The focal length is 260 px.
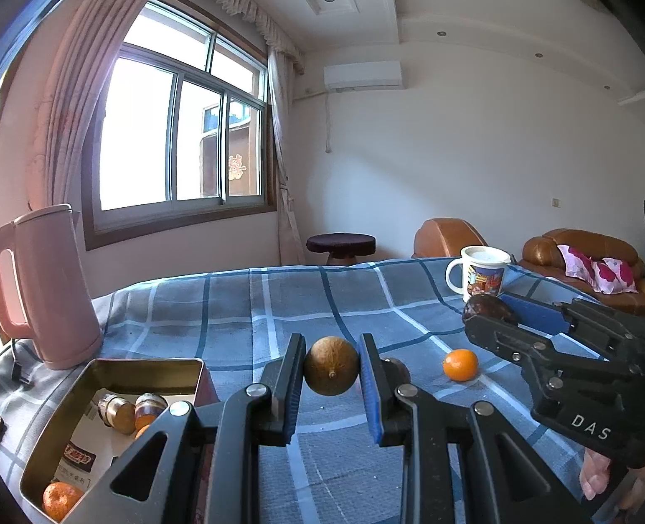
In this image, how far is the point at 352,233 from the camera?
266.1 cm

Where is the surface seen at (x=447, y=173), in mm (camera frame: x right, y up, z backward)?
(1223, 885, -2216)

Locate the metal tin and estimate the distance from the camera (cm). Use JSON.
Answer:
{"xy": [117, 369], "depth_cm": 19.2}

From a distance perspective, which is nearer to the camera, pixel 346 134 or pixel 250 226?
pixel 250 226

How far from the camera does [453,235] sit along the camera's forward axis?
1.318 meters

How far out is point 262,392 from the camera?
74mm

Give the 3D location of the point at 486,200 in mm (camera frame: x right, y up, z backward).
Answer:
(1640, 640, -2147)

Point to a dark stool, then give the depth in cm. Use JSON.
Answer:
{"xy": [341, 246], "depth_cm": 213.9}

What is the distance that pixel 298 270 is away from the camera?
0.461 m

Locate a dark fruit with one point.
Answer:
(399, 369)

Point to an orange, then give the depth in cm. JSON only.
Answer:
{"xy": [460, 365], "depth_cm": 22.5}

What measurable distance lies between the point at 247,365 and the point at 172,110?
1611 mm

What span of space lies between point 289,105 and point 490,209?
230.5 centimetres

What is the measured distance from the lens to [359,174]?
249.0 centimetres

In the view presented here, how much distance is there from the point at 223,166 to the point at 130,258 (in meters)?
1.044

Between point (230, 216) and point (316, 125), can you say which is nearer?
point (230, 216)

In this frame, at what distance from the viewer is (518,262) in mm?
2157

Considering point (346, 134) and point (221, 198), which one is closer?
point (221, 198)

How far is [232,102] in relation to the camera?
1.749 meters

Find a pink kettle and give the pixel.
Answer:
(46, 288)

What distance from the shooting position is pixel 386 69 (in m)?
1.970

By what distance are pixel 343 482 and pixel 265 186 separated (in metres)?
2.463

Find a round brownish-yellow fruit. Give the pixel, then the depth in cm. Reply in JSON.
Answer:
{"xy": [331, 366], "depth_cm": 10.1}
